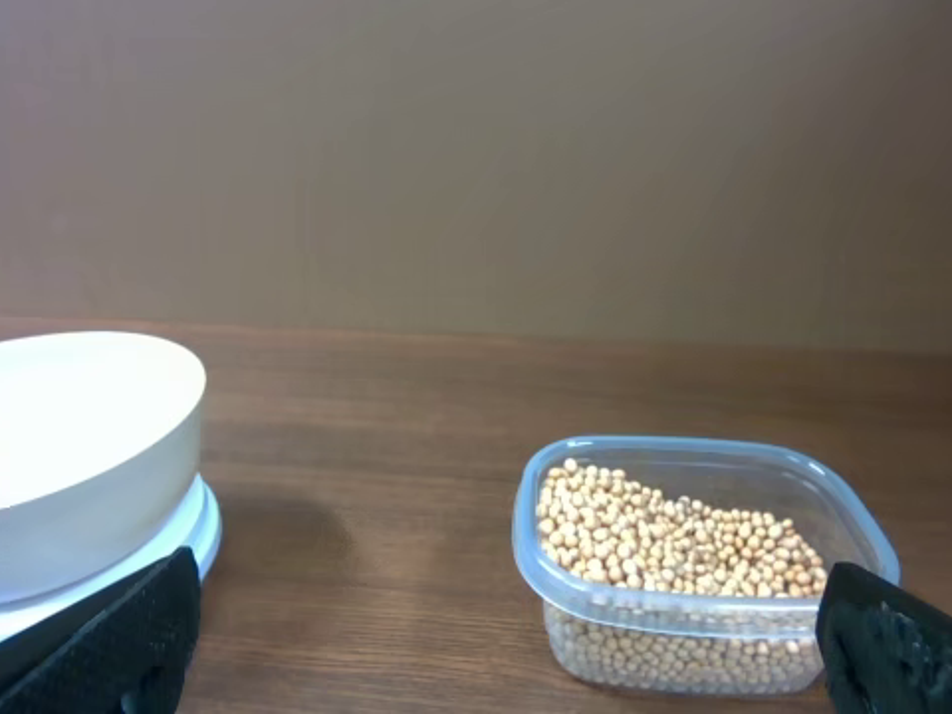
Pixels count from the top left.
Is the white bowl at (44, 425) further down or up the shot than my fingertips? up
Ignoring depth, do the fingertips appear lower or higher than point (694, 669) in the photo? higher
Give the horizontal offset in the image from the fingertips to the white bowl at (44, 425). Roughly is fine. 27 centimetres left
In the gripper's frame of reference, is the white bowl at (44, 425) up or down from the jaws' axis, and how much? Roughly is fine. 12 centimetres down
